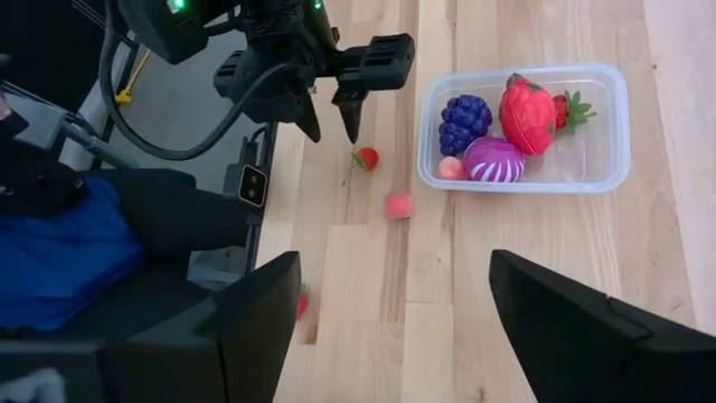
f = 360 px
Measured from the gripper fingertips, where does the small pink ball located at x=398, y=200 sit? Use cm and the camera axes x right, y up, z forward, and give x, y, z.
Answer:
[3.1, 2.1, 26.6]
